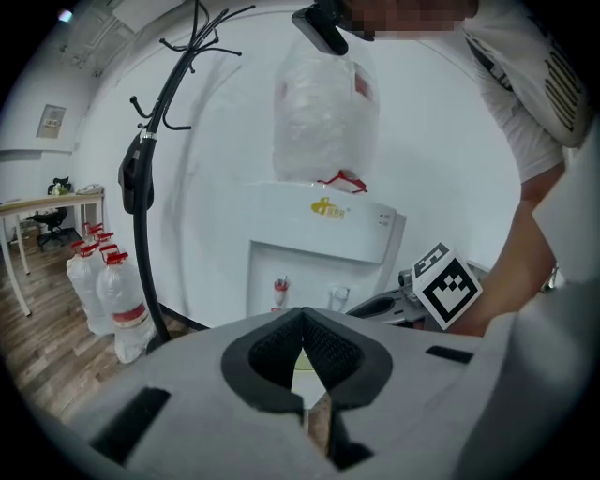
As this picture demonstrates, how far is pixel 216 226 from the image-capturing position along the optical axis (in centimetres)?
54.1

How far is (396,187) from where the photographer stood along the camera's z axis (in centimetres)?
47.0

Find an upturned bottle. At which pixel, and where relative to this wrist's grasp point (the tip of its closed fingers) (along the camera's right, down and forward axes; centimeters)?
[324, 113], offset (4.0, -30.7, 11.8)

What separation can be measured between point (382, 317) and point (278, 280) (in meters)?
0.172

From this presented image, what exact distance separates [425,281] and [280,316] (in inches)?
6.00

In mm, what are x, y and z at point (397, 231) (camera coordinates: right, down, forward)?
(181, -16, 234)

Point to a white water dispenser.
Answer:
(324, 233)

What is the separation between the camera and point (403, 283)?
0.592ft

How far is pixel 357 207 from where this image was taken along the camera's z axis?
0.224 meters

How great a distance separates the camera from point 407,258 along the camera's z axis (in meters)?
0.518

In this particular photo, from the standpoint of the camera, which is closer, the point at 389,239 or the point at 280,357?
the point at 280,357

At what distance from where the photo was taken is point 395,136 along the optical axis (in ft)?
1.398

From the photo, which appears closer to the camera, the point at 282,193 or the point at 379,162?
the point at 282,193

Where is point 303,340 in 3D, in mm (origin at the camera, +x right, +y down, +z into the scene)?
(2, 78, 95)

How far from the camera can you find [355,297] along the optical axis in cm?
28.9

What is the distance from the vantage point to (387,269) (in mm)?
254

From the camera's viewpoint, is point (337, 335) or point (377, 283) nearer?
point (337, 335)

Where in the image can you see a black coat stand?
(142,202)

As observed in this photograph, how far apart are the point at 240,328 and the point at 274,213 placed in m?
0.187

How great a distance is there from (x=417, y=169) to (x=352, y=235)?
1.730 ft
